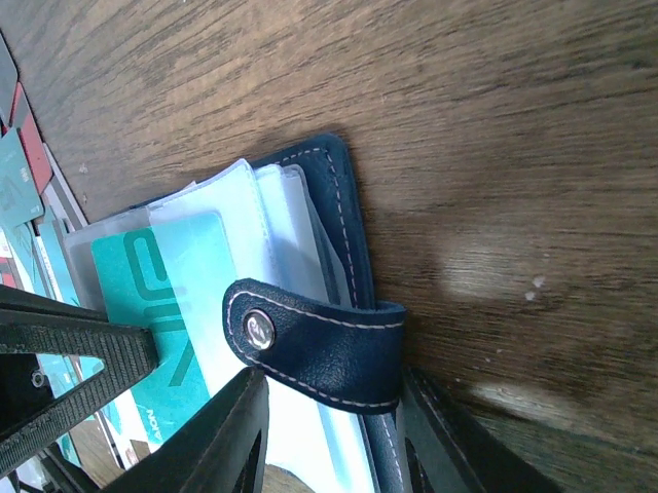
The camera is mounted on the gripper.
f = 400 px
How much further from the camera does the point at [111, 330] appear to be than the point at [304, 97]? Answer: About 37 millimetres
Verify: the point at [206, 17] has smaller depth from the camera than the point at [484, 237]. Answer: Nope
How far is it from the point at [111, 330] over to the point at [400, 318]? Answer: About 101 millimetres
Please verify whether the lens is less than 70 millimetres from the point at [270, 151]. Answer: Nope
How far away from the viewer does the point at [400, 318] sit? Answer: About 81 millimetres
